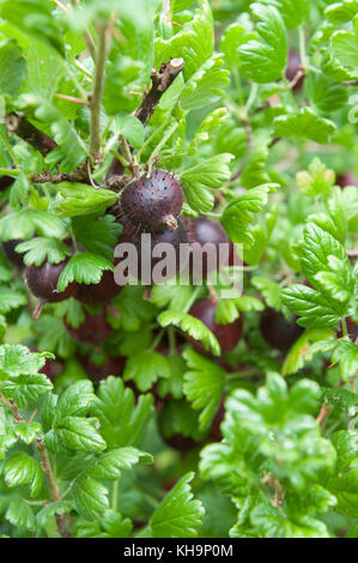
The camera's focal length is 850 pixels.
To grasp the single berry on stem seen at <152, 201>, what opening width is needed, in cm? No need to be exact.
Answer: Close to 2 centimetres.
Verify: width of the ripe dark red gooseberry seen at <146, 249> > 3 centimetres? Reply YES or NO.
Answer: NO.
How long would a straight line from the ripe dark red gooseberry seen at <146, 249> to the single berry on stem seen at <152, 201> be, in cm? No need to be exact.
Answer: Looks like 2 centimetres.
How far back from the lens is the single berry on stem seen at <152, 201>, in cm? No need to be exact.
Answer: Roughly 23 centimetres from the viewpoint.
